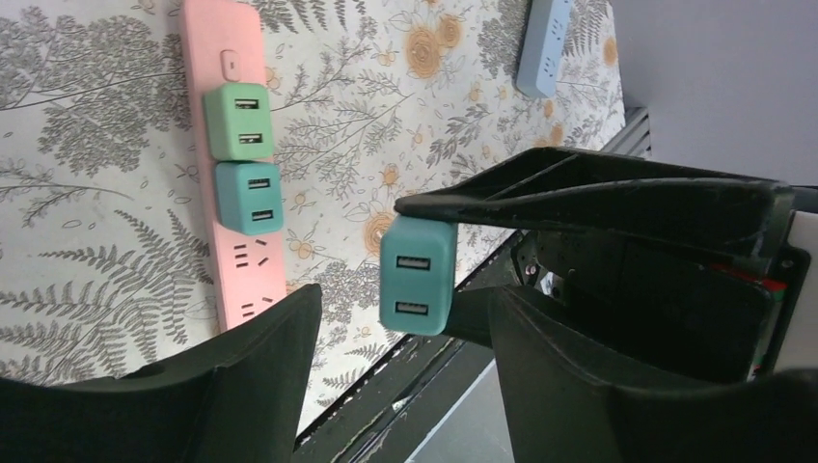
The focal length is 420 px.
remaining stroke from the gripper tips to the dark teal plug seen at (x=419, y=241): 0.01 metres
